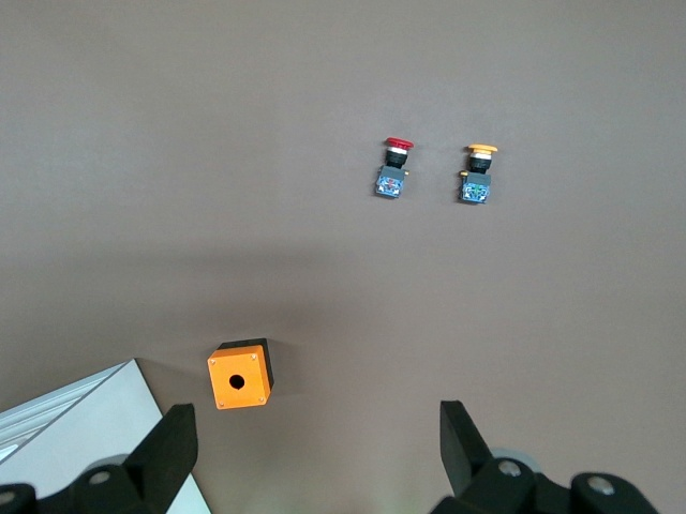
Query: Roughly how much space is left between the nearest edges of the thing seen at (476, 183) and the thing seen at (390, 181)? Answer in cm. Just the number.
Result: 7.6
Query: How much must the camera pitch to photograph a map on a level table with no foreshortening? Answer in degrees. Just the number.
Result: 9
